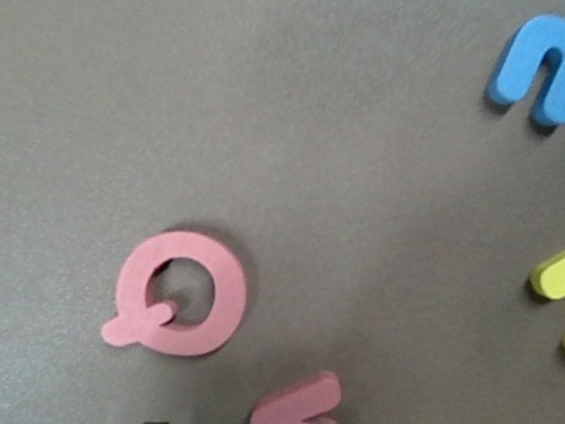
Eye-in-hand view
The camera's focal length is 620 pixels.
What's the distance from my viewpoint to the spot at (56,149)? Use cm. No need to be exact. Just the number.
16
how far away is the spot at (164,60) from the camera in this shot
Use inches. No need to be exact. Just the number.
6
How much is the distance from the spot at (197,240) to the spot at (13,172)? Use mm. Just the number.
52
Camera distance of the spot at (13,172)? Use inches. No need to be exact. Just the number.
6
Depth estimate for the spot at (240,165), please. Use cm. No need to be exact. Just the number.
16
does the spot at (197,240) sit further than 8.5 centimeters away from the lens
Yes.
